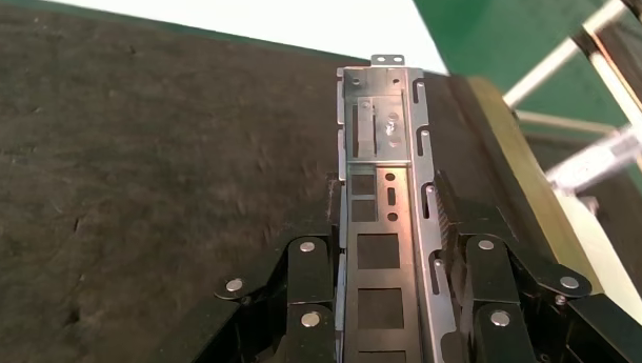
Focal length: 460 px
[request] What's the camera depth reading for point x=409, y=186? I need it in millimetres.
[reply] 164 mm.
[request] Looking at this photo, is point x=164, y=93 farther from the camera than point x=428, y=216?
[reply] Yes.
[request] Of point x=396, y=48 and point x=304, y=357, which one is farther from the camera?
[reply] Point x=396, y=48.
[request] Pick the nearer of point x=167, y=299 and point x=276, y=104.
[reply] Point x=167, y=299.
